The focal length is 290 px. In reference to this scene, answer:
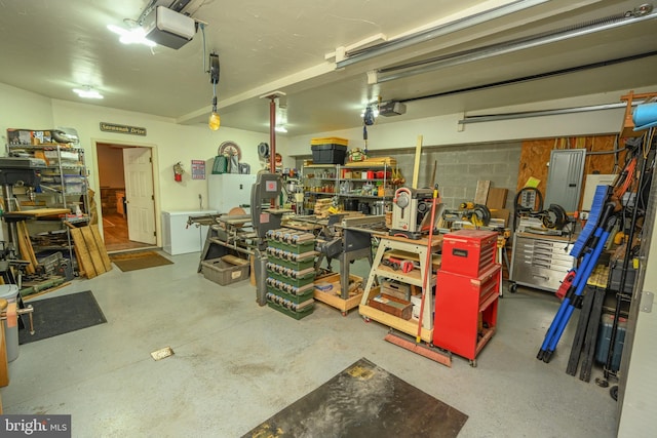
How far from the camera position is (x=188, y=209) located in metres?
6.39

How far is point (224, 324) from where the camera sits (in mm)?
3094

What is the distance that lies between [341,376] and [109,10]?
3.38m

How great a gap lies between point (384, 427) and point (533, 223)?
12.1 ft

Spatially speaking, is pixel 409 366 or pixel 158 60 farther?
pixel 158 60

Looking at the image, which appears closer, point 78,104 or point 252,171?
point 78,104

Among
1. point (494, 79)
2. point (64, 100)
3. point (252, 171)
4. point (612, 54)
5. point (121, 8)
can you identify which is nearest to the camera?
point (121, 8)

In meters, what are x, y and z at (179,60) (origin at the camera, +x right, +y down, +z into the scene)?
(-1.60, -1.71, 3.08)

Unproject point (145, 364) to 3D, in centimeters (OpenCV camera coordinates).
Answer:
(-154, 122, 241)

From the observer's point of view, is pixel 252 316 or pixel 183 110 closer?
pixel 252 316

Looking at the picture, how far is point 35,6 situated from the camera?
2152mm

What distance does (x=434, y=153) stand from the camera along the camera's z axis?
5605 millimetres

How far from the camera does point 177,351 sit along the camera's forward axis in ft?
8.52

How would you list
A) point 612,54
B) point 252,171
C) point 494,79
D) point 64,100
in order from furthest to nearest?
point 252,171, point 64,100, point 494,79, point 612,54

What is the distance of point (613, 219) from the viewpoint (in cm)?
233

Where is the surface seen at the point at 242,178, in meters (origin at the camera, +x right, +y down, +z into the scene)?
(-1.96, -0.92, 6.55)

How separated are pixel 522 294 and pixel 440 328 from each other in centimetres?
237

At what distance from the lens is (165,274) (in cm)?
466

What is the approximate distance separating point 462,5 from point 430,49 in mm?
462

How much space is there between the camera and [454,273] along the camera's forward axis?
95.3 inches

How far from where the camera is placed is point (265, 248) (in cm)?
382

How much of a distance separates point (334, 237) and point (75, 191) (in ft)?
14.0

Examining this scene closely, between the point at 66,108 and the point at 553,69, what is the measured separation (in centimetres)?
711
